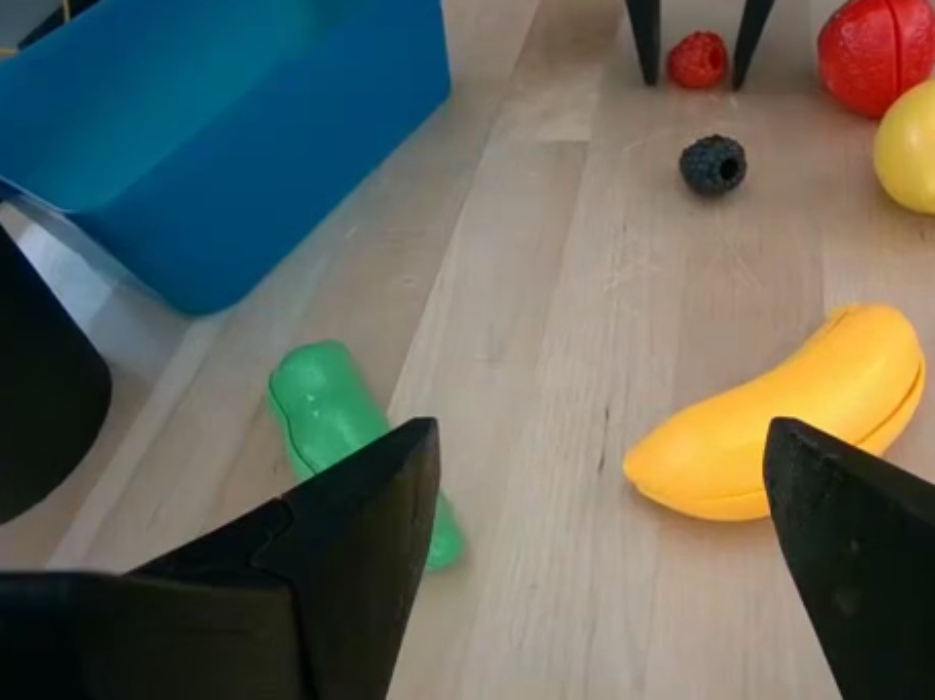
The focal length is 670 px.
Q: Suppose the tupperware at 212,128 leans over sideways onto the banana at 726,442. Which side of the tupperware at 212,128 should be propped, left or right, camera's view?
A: right
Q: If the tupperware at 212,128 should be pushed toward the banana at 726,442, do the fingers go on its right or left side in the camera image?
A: left
